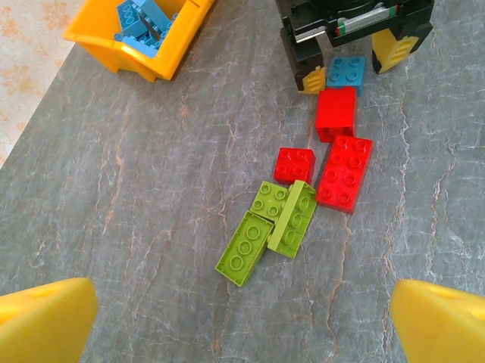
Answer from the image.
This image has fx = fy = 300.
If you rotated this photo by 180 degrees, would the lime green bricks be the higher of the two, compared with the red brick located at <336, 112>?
yes
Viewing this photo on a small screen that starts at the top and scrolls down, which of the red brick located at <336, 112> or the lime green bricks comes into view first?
the red brick
